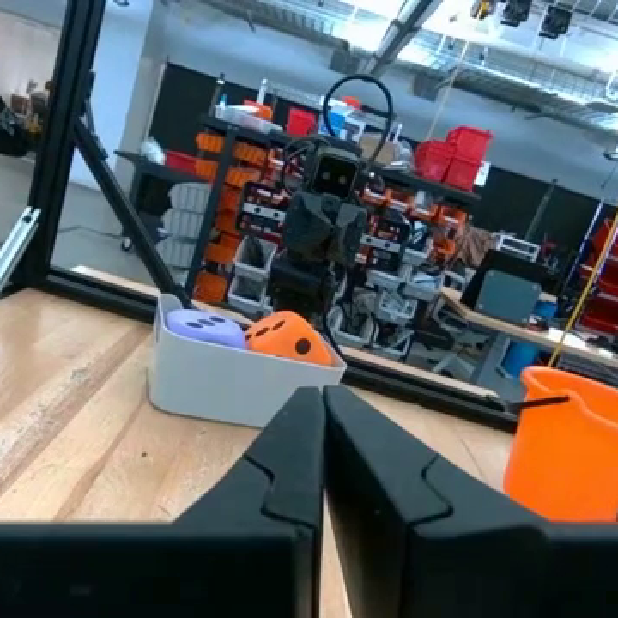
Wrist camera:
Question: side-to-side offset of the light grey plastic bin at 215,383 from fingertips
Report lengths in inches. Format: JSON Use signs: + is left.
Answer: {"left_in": 2.3}

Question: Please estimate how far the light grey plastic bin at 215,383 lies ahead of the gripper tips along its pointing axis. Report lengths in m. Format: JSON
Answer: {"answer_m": 0.378}

